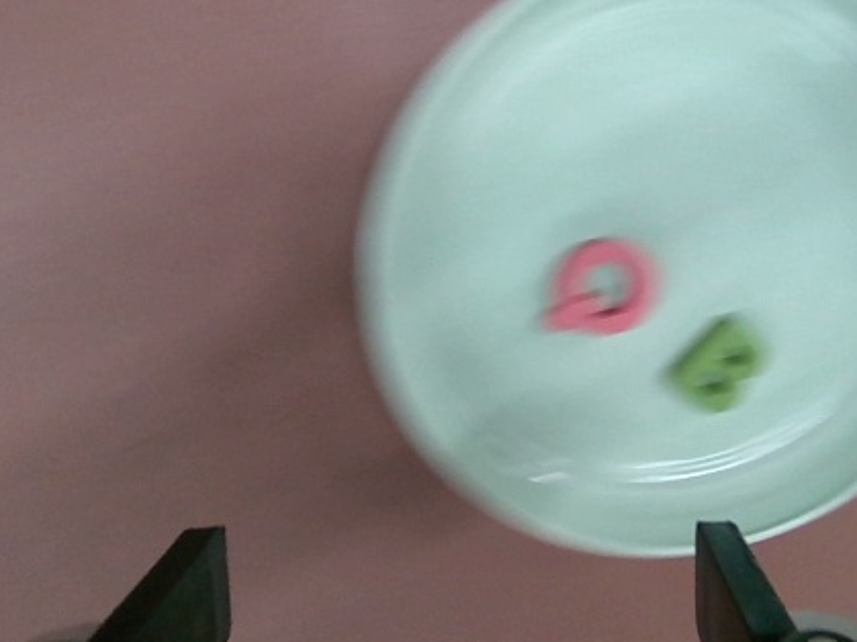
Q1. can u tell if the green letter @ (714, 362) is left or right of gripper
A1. To reach the green letter @ (714, 362), the hand has to go right.

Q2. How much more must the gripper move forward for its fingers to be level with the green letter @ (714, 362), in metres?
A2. The forward offset of the green letter @ (714, 362) from the gripper's fingertips along the tool axis is 0.107 m.

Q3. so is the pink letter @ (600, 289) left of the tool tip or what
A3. No

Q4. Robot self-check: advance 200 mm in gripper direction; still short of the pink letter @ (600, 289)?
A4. No

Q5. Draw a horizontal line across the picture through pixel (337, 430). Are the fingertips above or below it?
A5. In the picture, the fingertips are below pixel (337, 430).

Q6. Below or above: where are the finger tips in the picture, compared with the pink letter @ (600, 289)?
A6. In the picture, the finger tips are below the pink letter @ (600, 289).

